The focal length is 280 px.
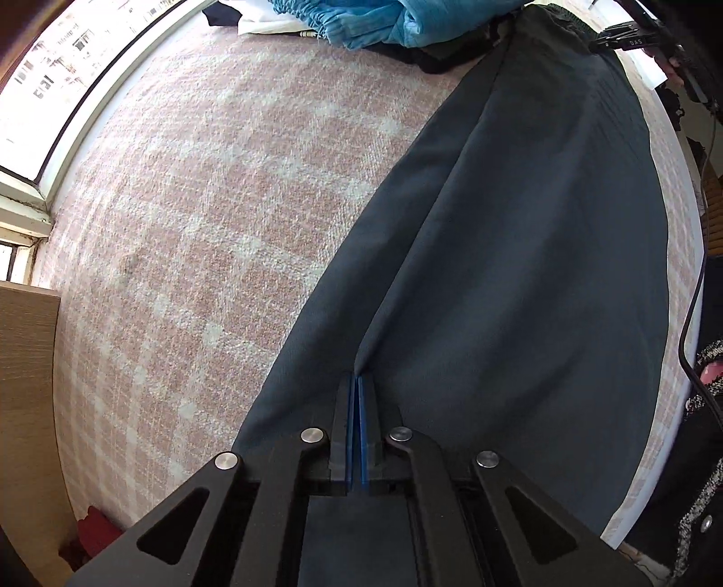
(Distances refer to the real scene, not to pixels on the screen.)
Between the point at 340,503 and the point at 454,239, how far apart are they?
12.7cm

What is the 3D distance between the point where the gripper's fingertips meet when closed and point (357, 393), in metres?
0.029

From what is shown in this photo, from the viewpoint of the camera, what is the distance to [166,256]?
126 mm

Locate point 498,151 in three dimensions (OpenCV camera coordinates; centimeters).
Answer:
(7.1, -7.8, 11.1)

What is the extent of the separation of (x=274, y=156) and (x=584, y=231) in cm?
16.8

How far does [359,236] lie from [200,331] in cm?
9.1

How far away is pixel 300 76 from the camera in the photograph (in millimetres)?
128

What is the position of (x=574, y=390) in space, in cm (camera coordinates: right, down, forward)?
(10.5, 4.1, 9.9)

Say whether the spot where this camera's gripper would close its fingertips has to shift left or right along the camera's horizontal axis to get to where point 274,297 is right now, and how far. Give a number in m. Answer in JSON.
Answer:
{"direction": "left", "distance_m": 0.038}

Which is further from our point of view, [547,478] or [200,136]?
[200,136]

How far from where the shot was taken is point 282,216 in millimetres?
125

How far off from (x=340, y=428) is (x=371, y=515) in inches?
2.58

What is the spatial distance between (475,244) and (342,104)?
10.7 cm

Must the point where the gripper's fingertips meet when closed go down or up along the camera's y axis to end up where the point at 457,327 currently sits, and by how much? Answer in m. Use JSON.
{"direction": "up", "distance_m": 0.026}

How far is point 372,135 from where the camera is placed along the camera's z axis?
0.410 feet

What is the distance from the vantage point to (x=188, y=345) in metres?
0.124

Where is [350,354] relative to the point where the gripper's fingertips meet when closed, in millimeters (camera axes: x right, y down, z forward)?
(-2, -15, -20)

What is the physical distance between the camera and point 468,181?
0.110 metres

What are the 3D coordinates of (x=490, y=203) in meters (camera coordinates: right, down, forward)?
(0.061, -0.047, 0.111)

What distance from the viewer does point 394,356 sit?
0.110 metres

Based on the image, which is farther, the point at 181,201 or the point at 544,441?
the point at 181,201

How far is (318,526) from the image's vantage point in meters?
0.101

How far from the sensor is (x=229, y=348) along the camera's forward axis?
0.405ft

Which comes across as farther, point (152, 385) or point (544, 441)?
point (152, 385)

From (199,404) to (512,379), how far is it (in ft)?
0.499
